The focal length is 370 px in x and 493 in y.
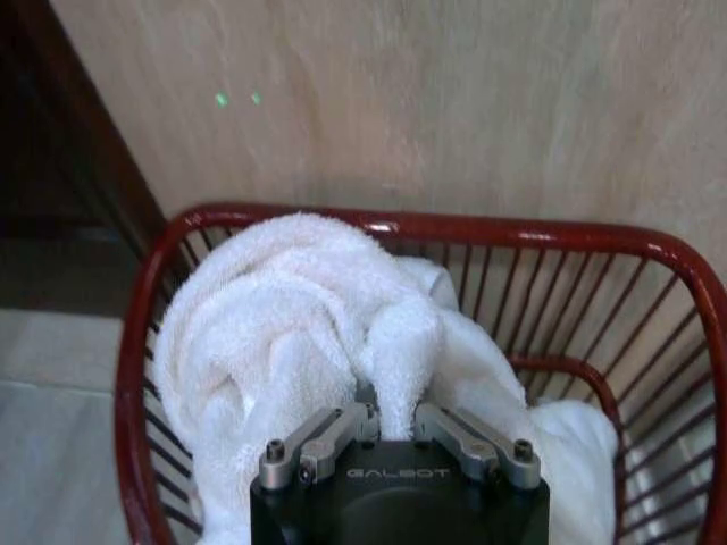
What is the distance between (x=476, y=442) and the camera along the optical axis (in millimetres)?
133

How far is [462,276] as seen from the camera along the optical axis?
0.33 m
